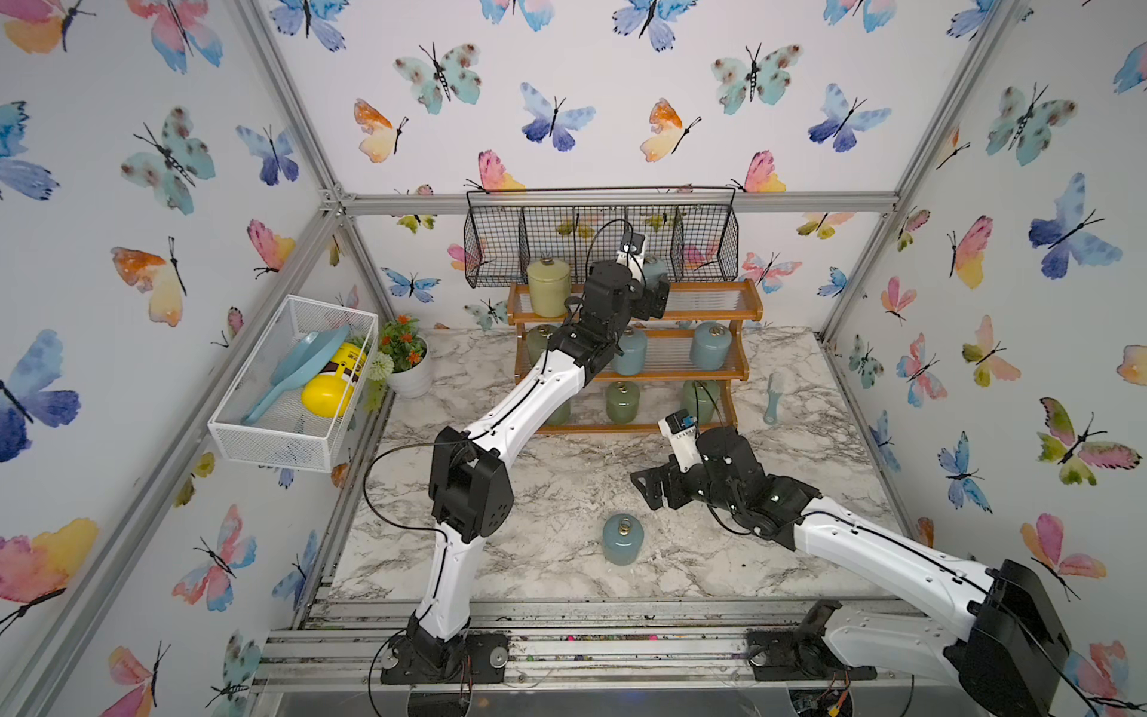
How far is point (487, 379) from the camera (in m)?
1.145
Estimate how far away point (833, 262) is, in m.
1.083
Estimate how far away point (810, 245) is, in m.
1.036
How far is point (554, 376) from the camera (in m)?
0.600
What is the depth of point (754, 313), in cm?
86.6
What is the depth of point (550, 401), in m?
0.588
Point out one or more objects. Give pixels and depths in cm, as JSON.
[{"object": "blue canister", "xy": [622, 536], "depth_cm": 80.5}, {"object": "potted flower plant", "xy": [402, 363], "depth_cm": 103.3}, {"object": "blue canister", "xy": [710, 344], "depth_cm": 91.6}, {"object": "yellow toy bottle", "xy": [331, 391], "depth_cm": 71.0}]
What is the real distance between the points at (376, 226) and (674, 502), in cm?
87.4
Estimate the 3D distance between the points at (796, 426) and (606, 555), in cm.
53.7
